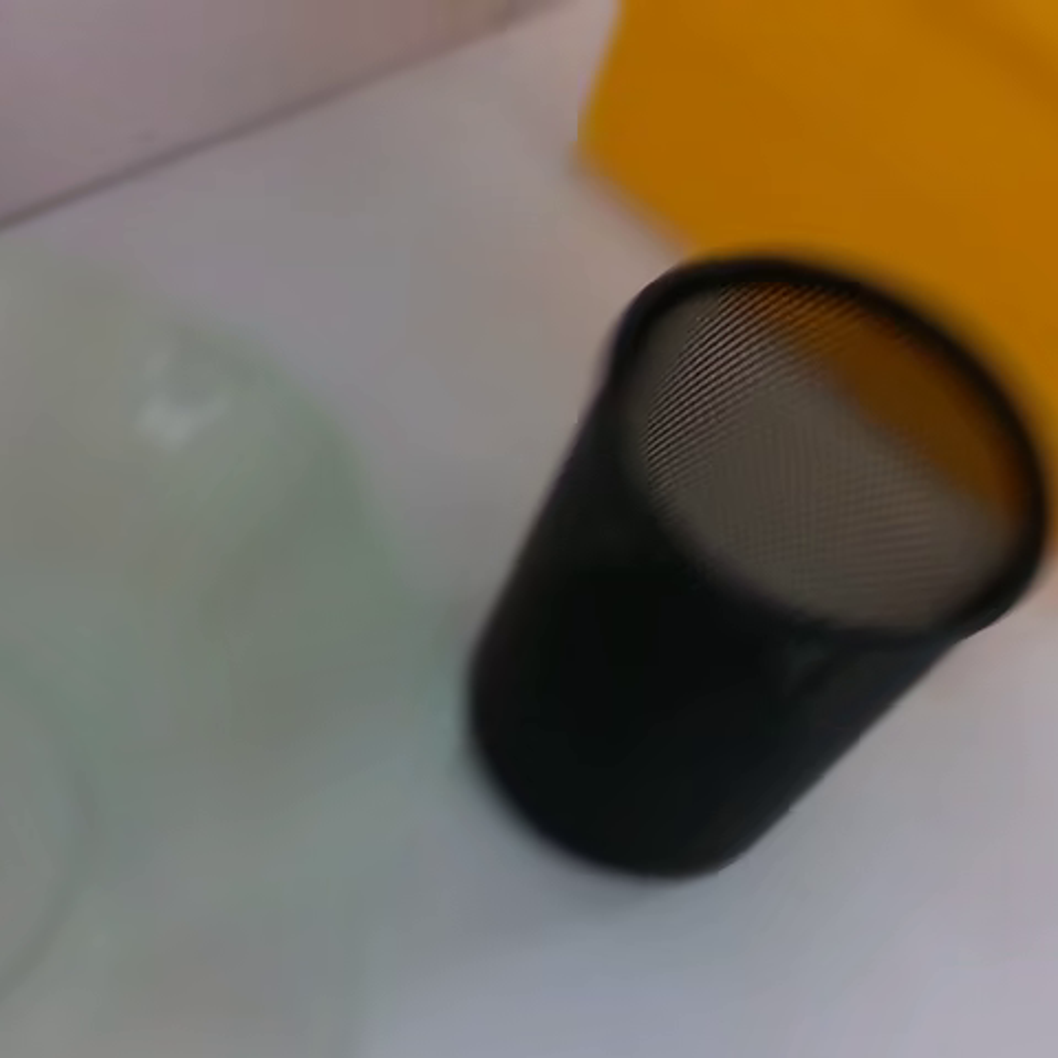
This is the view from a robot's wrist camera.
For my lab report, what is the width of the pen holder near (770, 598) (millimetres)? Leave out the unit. 73
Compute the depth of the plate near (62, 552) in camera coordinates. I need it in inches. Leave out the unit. 11.9
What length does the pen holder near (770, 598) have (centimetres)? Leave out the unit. 12.9
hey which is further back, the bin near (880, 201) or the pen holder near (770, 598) bin
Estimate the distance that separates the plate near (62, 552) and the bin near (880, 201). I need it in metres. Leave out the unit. 0.223
